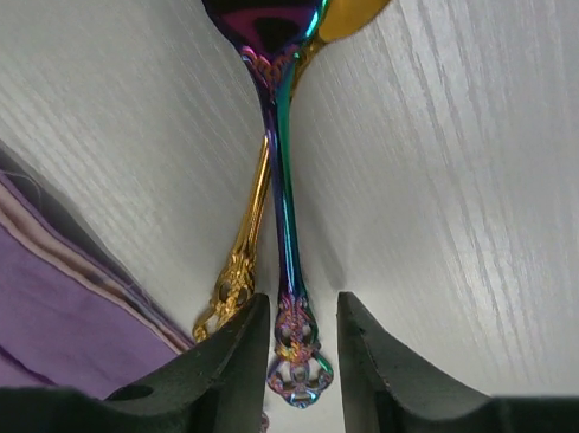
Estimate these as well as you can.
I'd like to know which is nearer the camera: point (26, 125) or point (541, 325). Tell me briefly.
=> Of the two, point (26, 125) and point (541, 325), the one nearest the camera is point (26, 125).
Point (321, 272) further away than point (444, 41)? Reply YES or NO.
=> YES
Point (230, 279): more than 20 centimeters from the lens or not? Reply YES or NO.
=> NO
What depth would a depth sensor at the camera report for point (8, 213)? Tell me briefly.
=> The distance from the camera to point (8, 213) is 12.2 centimeters.
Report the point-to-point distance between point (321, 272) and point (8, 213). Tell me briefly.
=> The vector from point (321, 272) to point (8, 213) has a length of 8.8 centimeters.
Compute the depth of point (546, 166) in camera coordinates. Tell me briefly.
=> The distance from the camera to point (546, 166) is 12.8 centimeters.
